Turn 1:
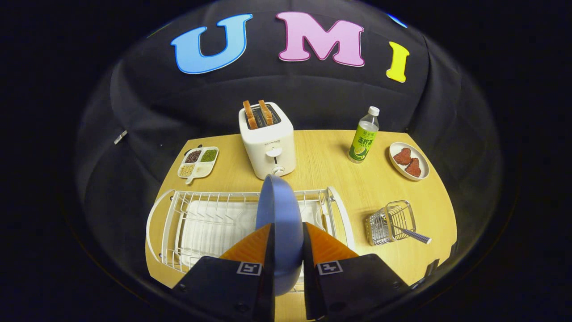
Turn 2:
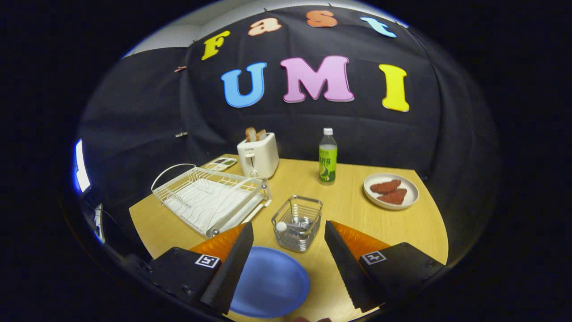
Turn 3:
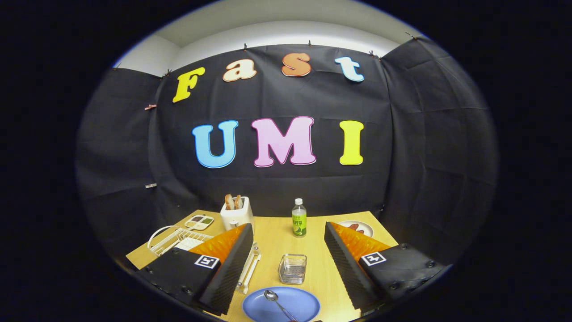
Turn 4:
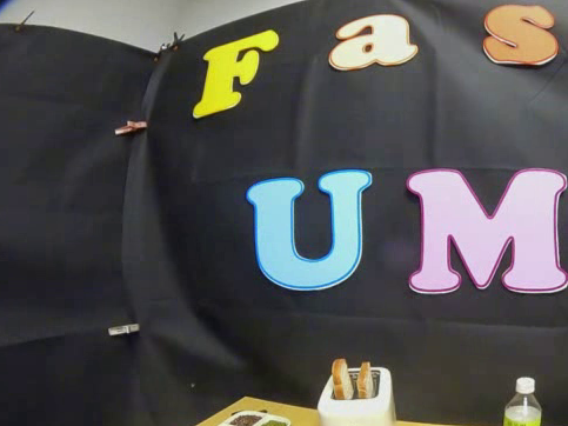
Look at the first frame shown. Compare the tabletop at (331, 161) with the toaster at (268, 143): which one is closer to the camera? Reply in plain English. The nearer one is the toaster.
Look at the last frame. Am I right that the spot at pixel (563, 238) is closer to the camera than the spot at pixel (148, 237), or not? Yes
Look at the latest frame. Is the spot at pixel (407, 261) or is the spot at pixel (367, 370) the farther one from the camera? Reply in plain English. Looks like the spot at pixel (407, 261).
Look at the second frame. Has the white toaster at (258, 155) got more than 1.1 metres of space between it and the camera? No
